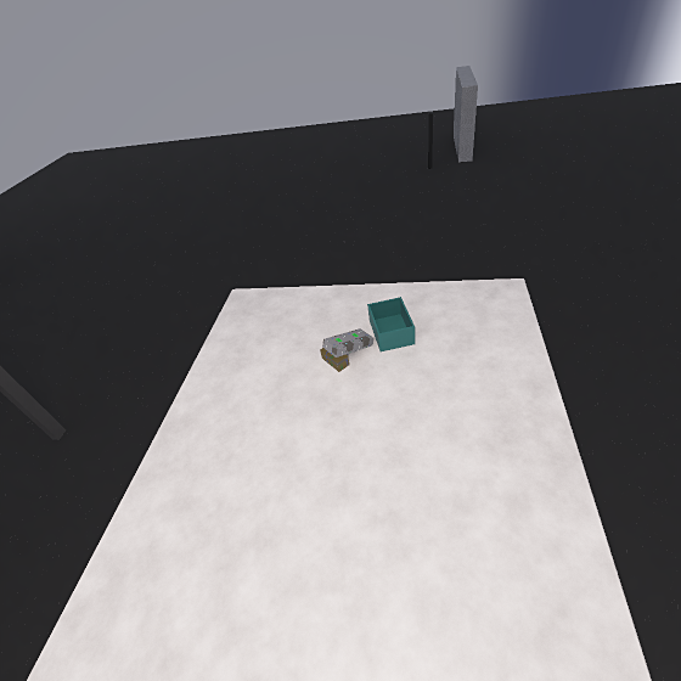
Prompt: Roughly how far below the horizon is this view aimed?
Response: 43°

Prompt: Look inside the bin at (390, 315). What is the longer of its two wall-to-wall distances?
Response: 12.1 cm

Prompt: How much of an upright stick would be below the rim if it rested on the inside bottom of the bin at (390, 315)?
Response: 5.7 cm

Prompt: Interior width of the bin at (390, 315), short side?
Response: 8.6 cm

